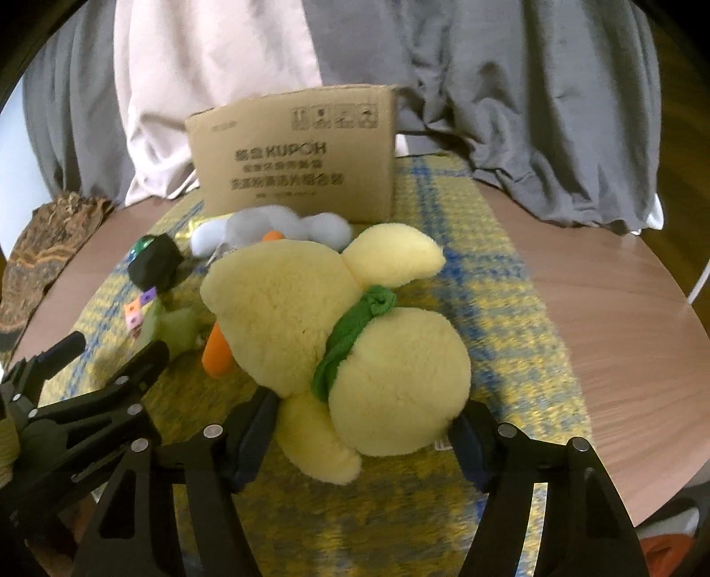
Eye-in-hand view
From the camera's viewpoint, the closer of the point at (558, 172) and the point at (294, 403) is the point at (294, 403).
The camera is separated from the point at (324, 410) by 96 millimetres.
The distance of the point at (324, 410) from the point at (294, 403) is about 12 millimetres.
The estimated distance from the point at (235, 280) to the point at (449, 519) is 150 millimetres.
